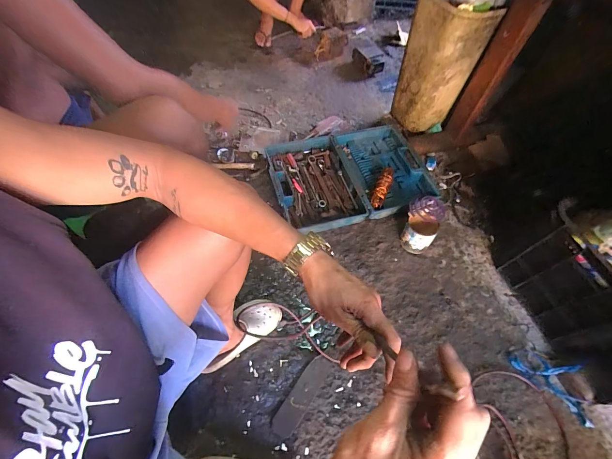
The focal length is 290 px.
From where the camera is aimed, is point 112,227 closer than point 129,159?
No

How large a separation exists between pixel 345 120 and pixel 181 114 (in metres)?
0.908

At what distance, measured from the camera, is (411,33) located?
3.536 feet

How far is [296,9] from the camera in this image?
184.1 cm

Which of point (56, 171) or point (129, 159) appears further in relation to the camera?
point (129, 159)

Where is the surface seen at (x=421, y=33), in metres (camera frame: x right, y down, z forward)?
(0.415, -0.705, 1.029)

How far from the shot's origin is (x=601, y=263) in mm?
710

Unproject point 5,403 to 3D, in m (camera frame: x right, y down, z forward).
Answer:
(-0.228, 0.132, 0.217)

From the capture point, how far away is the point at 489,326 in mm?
880

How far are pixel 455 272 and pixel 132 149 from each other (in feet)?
3.200

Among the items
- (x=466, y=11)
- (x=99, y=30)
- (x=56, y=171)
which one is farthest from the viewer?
(x=466, y=11)

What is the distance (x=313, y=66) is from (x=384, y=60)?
0.414 metres

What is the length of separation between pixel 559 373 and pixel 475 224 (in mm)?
500

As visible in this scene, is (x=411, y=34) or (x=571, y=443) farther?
(x=411, y=34)

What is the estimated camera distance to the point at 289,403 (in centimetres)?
72.5

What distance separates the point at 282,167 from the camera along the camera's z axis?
1121mm

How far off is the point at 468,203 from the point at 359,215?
46.3cm

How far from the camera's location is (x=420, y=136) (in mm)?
1255

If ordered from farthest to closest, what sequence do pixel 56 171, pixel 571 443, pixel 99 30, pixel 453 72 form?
pixel 453 72 > pixel 571 443 > pixel 99 30 > pixel 56 171

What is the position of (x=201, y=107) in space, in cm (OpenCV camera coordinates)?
(-28.2, -32.8, 77.0)

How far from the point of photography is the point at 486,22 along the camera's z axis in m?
0.930

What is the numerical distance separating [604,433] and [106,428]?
3.642 feet

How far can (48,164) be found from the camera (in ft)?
0.834
